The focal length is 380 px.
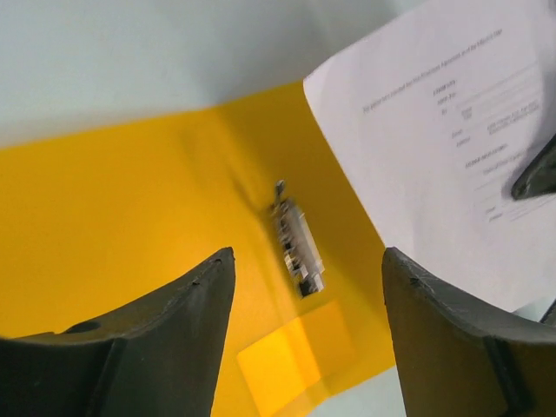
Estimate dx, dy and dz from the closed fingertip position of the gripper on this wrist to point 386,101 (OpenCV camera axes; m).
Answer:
(0.075, -0.106, 0.145)

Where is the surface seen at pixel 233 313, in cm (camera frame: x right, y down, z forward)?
(-4.0, 9.6, 34.8)

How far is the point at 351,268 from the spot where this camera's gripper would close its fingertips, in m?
0.275

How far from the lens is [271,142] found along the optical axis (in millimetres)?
381

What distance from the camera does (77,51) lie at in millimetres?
315

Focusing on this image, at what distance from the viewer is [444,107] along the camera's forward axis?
294mm

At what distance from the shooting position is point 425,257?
0.311m

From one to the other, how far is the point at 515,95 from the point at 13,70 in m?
0.391

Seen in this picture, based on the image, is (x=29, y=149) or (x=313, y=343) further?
(x=313, y=343)

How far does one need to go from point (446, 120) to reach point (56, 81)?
31.3cm

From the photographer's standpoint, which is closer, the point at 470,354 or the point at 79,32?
the point at 470,354

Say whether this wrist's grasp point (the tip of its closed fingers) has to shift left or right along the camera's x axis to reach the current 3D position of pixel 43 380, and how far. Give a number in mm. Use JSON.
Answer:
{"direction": "left", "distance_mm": 42}

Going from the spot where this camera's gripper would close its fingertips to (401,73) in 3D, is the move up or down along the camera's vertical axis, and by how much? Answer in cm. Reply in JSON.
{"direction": "up", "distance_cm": 12.7}

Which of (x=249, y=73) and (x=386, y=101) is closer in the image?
(x=386, y=101)

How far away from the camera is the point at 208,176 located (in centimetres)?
34.8

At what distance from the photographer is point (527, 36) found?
27.9 cm

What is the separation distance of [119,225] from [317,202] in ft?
0.627

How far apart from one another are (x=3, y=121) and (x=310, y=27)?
303 mm

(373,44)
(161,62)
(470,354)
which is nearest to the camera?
(470,354)

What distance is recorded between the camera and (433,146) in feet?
0.989

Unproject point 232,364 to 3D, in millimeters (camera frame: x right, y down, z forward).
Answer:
(-41, 142, 344)

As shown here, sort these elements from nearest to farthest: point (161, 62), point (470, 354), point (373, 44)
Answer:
point (470, 354)
point (373, 44)
point (161, 62)

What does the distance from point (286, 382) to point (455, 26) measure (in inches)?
13.81

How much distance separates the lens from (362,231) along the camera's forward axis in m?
0.421

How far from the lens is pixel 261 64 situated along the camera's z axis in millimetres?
386

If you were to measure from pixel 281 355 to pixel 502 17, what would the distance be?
353mm

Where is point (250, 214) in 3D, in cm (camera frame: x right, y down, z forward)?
(-2.5, 0.5, 36.4)
